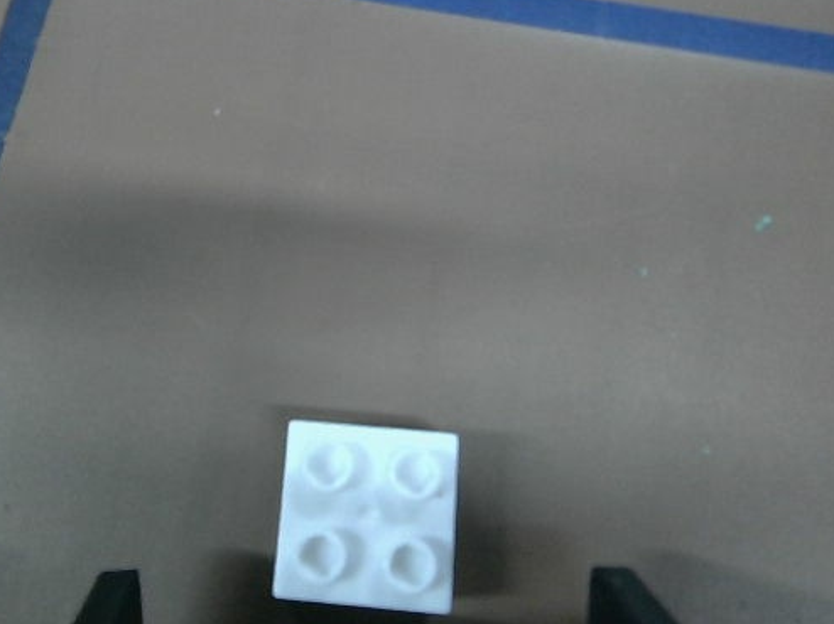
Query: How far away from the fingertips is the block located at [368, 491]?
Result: Roughly 27 mm
